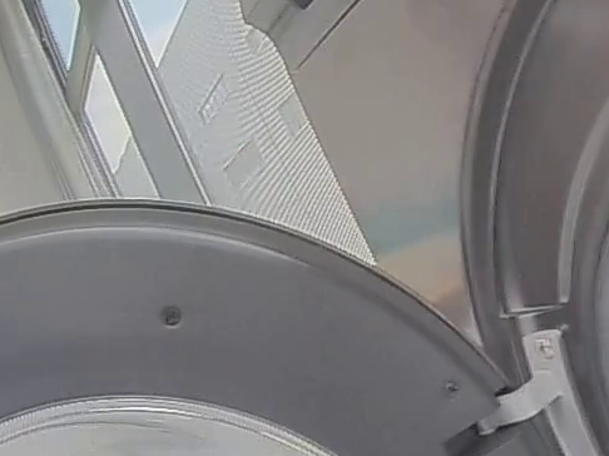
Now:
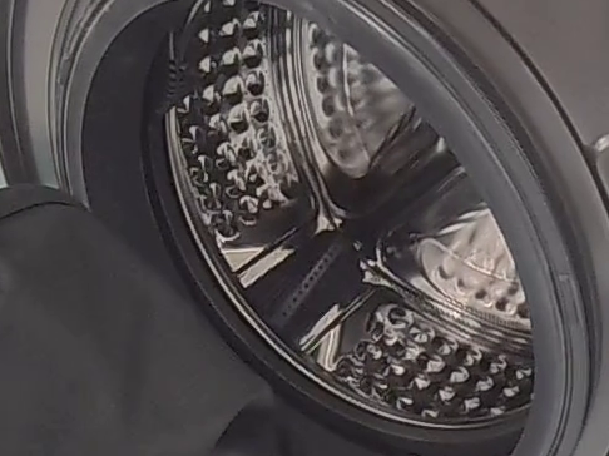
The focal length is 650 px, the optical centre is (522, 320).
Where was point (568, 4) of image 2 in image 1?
out of view
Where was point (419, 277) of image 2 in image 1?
out of view
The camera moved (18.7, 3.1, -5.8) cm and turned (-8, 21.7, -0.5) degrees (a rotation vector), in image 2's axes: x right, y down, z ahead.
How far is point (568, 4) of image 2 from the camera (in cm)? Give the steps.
Match in image 1: out of view, so can't triangulate
Depth by eye ≈ 17.5 cm
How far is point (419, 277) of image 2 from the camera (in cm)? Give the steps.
Match in image 1: out of view, so can't triangulate
Depth by eye ≈ 65.8 cm
